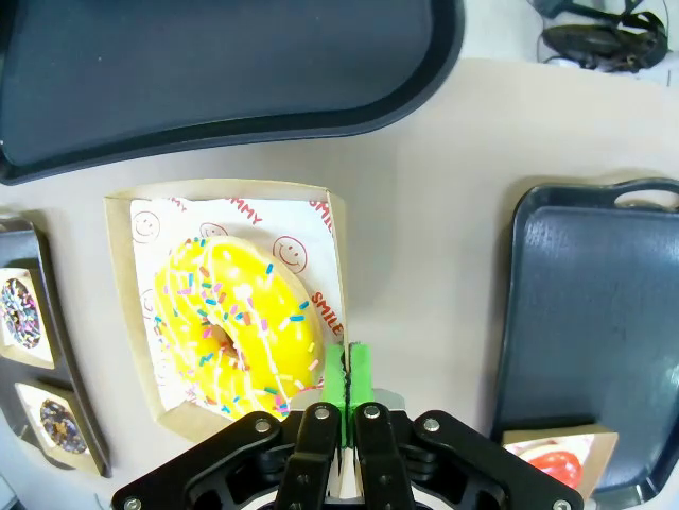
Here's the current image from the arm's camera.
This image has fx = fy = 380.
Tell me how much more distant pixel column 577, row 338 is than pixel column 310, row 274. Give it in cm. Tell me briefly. 14.2 centimetres, approximately.
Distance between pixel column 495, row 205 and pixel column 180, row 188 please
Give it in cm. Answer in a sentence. That's roughly 23.5 centimetres.
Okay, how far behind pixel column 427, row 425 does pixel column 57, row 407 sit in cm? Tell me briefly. Around 30.5 centimetres, I think.
